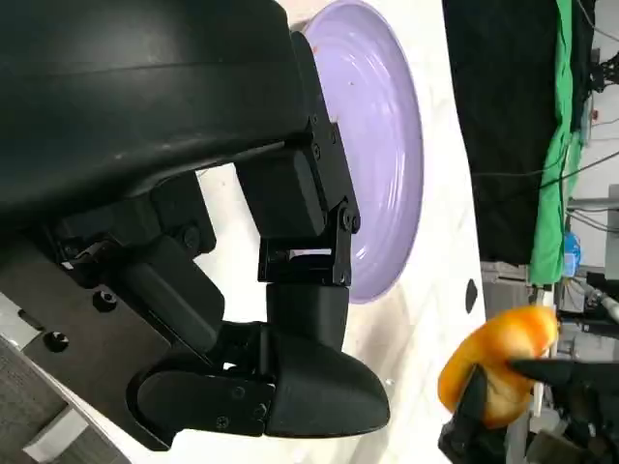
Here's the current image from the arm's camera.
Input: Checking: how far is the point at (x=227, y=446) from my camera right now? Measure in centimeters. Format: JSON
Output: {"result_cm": 21.6}
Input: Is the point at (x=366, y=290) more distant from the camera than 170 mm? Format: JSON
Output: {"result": true}
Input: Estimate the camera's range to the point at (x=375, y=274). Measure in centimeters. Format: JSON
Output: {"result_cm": 28.7}
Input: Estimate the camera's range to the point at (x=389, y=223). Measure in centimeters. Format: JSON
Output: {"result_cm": 30.7}
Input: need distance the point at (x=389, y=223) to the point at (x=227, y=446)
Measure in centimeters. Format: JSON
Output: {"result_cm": 19.3}
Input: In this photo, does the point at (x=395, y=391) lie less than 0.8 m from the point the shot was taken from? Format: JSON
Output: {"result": true}
